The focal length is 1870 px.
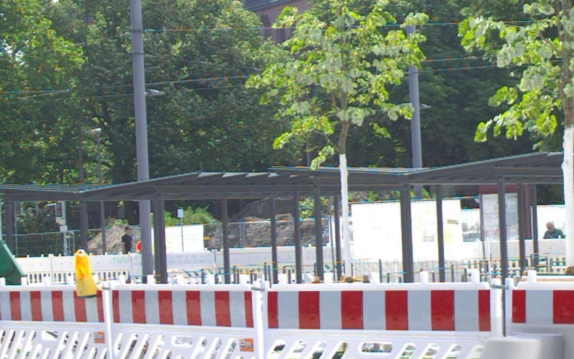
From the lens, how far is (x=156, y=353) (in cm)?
2097

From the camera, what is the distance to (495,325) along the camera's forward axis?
36.8 ft

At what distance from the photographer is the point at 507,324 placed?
11.0 meters

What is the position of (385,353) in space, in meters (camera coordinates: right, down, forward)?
(1.20, 2.10, 22.62)

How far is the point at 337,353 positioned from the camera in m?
22.7

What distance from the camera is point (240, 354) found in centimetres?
2340

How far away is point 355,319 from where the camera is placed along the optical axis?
1208 centimetres

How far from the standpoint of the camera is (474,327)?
11.3 m

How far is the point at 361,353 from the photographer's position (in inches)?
894

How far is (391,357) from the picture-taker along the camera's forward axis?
22.7 meters

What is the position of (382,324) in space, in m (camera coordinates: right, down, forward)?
(0.61, 0.92, 11.93)
